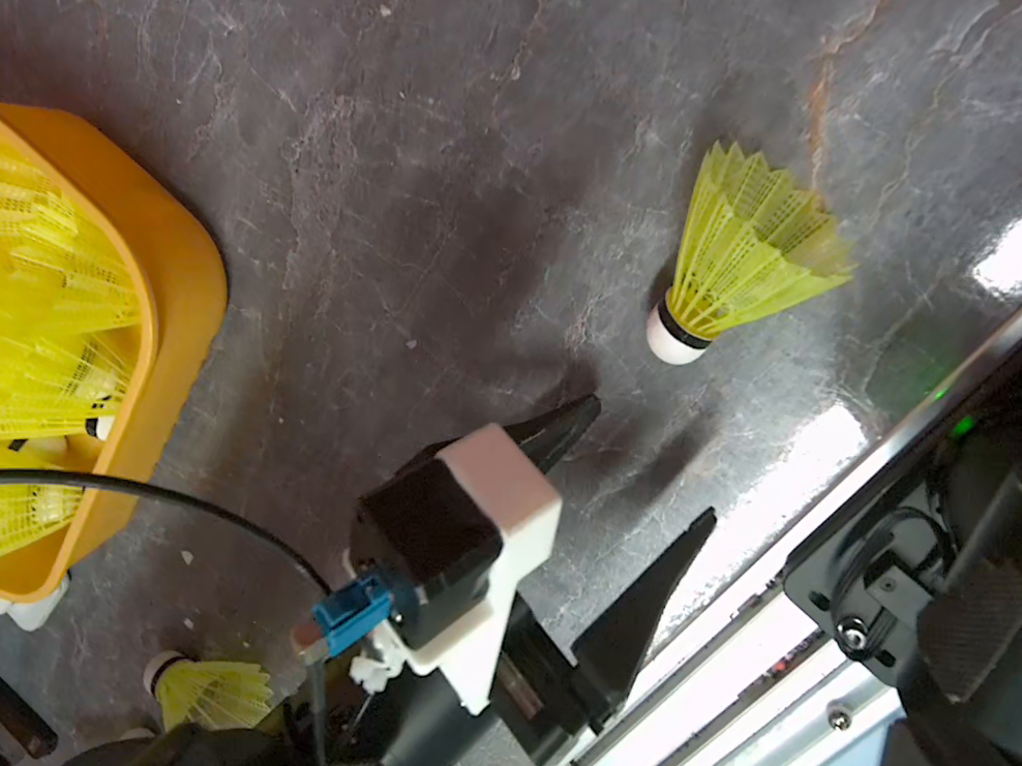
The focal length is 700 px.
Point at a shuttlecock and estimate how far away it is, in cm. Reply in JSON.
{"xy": [763, 251], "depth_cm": 25.6}
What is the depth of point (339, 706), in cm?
23.3
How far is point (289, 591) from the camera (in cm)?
41.7
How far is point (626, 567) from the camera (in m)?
0.343
